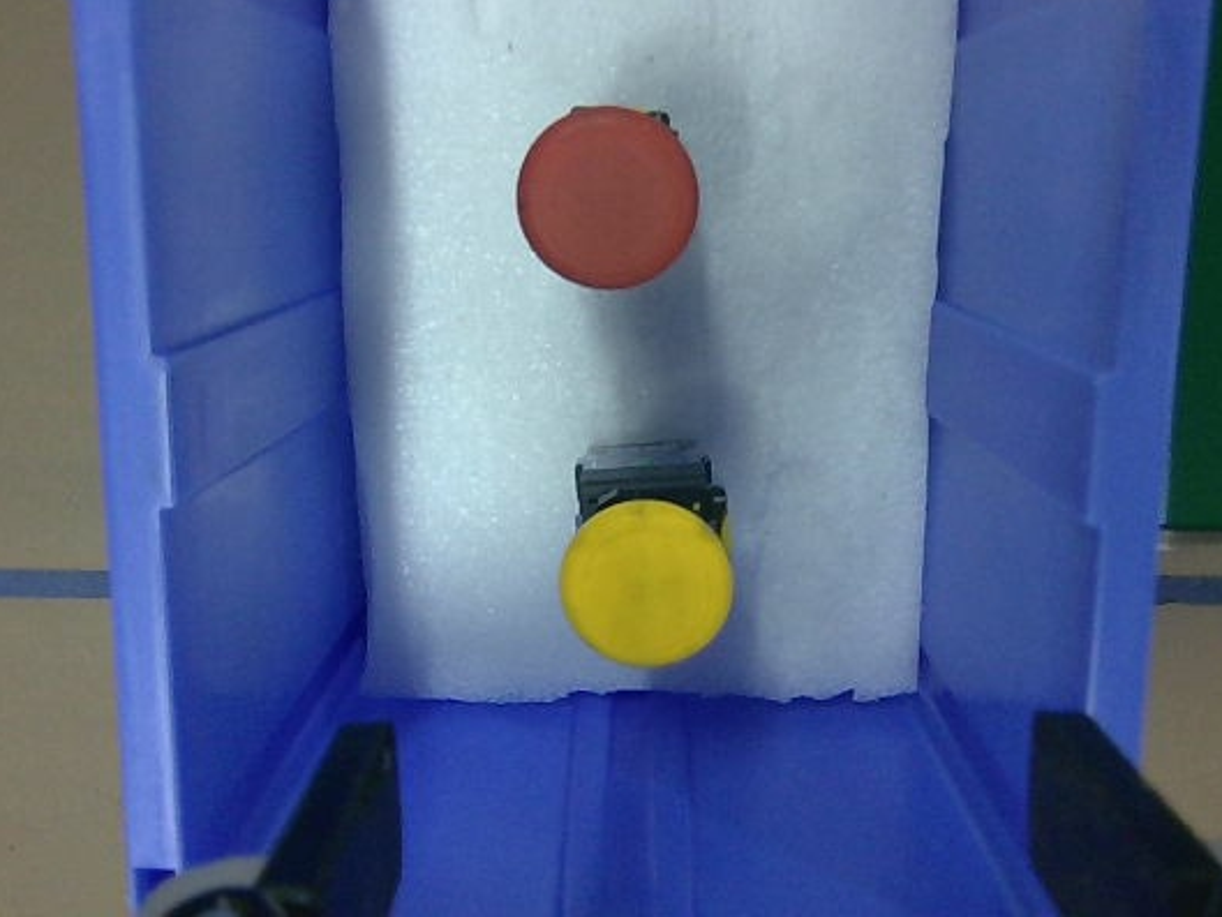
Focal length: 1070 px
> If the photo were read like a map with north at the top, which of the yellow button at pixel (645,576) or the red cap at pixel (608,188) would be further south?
The yellow button
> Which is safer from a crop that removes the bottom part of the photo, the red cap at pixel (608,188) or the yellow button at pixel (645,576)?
The red cap
